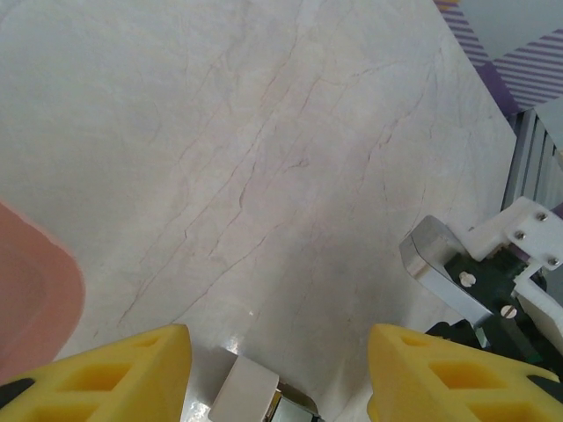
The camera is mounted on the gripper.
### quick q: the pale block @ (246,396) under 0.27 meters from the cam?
yep

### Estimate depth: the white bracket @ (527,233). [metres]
about 0.124 meters

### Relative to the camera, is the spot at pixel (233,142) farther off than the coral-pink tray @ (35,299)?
yep

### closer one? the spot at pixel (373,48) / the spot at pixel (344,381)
the spot at pixel (344,381)

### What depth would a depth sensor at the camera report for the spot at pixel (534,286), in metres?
about 0.131 meters

